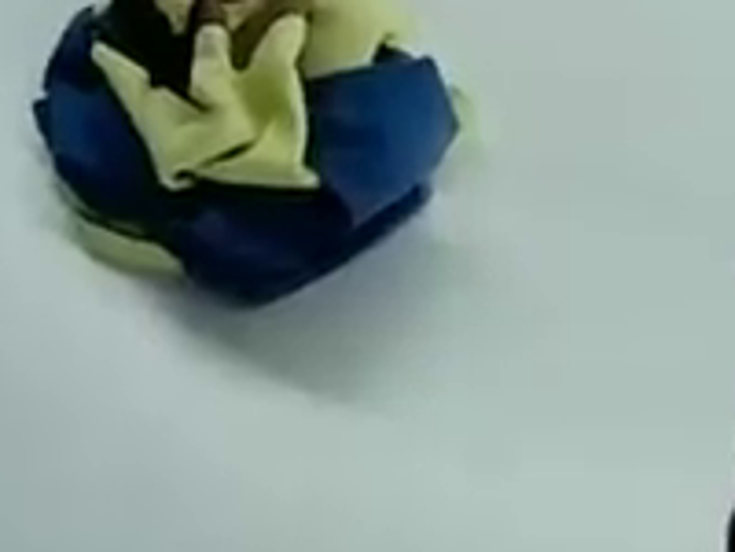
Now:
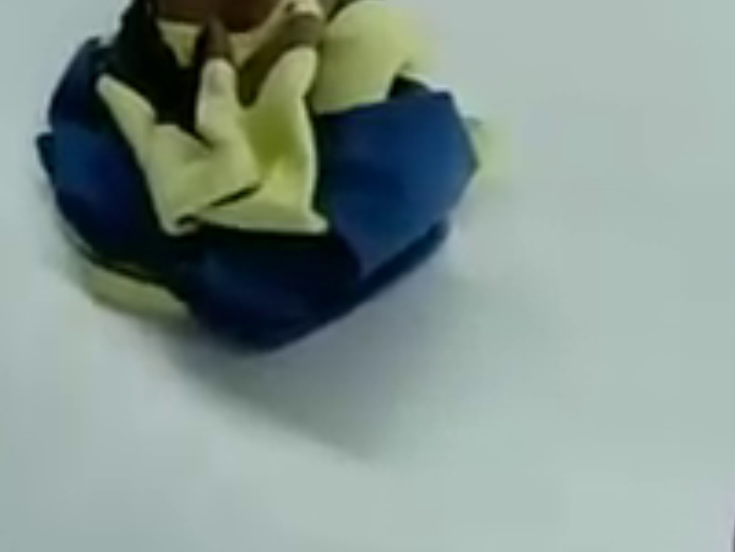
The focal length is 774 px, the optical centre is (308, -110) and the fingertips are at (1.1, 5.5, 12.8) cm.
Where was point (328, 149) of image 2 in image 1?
[318, 110]
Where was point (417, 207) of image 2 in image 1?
[401, 166]
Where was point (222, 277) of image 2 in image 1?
[217, 232]
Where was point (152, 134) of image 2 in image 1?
[146, 97]
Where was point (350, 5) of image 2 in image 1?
out of view
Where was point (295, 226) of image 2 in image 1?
[288, 181]
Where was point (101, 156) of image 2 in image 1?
[96, 118]
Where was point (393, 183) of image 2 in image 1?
[379, 142]
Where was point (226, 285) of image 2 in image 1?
[220, 240]
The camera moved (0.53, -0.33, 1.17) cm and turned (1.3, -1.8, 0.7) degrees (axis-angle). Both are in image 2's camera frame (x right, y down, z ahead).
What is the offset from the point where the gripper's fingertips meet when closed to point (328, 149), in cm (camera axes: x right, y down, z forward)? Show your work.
Same point in image 1: (318, 110)
Lens distortion: too large to triangulate
Estimated depth ≈ 21.0 cm
Right of the camera ≈ 0.6 cm
Down from the camera ≈ 7.3 cm
From the fingertips = (right, down, depth) - fingertips = (0.6, 7.3, 21.0) - (1.1, 5.5, 12.8) = (-0.5, 1.8, 8.2) cm
Between the fingers? no
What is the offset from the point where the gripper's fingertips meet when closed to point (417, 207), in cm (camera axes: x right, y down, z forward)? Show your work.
Same point in image 1: (401, 166)
Lens distortion: too large to triangulate
Estimated depth ≈ 19.7 cm
Right of the camera ≈ 2.9 cm
Down from the camera ≈ 8.6 cm
From the fingertips = (right, down, depth) - fingertips = (2.9, 8.6, 19.7) - (1.1, 5.5, 12.8) = (1.8, 3.1, 6.9) cm
Between the fingers? no
